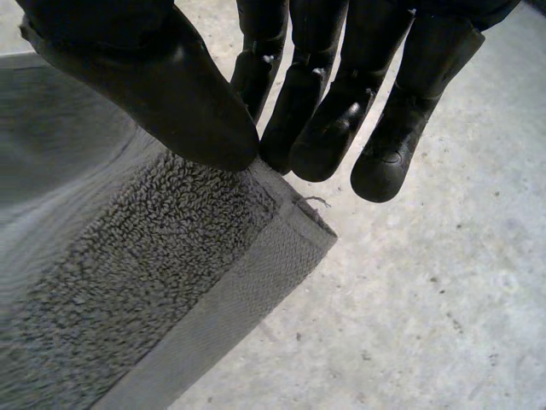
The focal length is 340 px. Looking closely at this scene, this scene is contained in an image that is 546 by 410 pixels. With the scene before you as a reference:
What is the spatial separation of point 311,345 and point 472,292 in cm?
25.5

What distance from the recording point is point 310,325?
1.535ft

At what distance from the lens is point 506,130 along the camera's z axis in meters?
0.611

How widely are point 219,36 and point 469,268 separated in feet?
1.884

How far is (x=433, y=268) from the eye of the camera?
50.7 cm

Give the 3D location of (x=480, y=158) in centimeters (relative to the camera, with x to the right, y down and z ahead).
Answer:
(37.0, -7.7, 58.5)

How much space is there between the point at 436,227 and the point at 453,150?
153 mm

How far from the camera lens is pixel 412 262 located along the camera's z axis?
1.671 ft

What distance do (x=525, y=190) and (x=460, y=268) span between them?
19.6 centimetres

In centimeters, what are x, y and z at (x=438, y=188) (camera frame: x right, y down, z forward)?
(28.2, -2.3, 55.8)

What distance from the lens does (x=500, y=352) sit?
46.8 centimetres

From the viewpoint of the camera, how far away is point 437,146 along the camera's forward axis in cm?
58.9

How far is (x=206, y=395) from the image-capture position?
43.3 cm

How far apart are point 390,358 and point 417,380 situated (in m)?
0.044

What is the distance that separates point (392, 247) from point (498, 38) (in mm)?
532

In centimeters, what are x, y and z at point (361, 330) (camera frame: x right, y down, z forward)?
(12.8, 18.0, 46.9)

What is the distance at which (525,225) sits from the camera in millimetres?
541

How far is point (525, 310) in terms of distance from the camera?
49.1 centimetres
